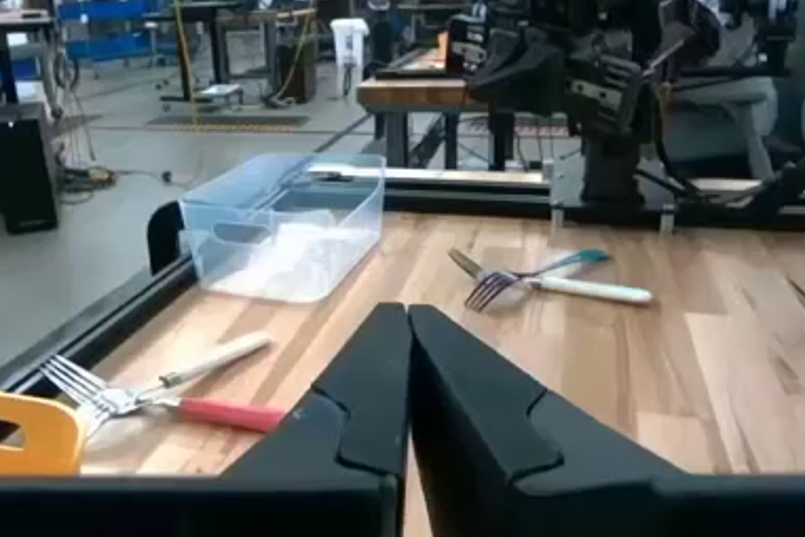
The vertical component of the red handle seen at (252, 415)'s offset from the gripper axis, in the wrist image, is 19.8 centimetres down.
To reach the red handle seen at (252, 415), the hand has to go left.
Seen from the camera, the red handle seen at (252, 415) lies at a depth of 41.3 centimetres.
